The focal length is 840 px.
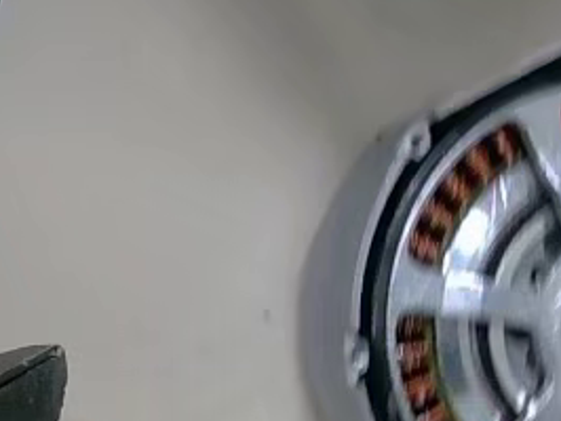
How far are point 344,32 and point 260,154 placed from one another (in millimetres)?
30

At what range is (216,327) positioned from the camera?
0.154 m

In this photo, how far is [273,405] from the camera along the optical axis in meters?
0.155

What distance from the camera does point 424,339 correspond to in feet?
0.470

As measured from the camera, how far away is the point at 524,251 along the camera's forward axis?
0.145 metres

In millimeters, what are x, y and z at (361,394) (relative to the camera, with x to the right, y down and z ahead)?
(14, 32, 142)

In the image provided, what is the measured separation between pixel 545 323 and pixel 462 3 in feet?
0.226

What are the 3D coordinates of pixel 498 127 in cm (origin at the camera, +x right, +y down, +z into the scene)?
(3.8, -1.4, 14.7)

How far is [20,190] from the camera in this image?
146 mm

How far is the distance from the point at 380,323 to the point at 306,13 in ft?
0.204

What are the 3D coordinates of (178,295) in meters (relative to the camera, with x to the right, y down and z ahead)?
(-0.019, 0.016, 0.152)

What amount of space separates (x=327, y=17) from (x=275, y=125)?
2.4 cm

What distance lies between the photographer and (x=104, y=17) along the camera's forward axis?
0.153 metres

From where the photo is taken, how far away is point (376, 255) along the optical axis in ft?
0.473

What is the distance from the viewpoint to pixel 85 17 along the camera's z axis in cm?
15.2

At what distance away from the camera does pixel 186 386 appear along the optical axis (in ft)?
0.496

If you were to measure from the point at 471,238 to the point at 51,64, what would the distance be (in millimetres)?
81
